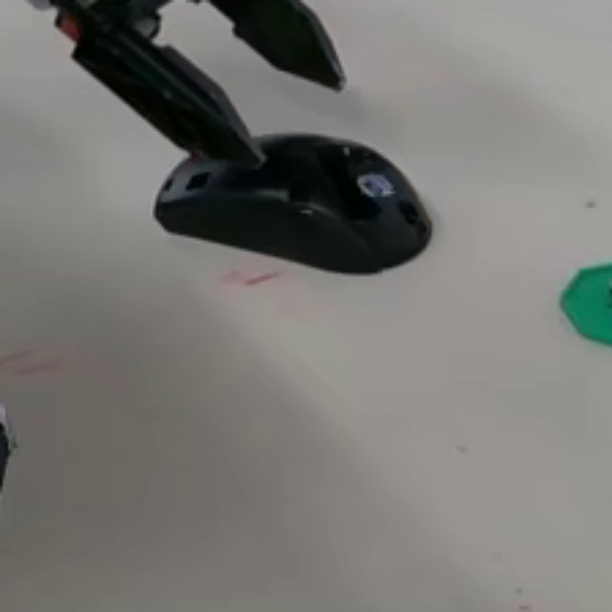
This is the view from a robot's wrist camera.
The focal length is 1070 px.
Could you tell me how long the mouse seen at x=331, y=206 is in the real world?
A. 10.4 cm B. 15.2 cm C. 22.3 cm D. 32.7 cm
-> A
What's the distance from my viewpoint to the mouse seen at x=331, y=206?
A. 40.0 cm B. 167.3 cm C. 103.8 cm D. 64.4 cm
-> A
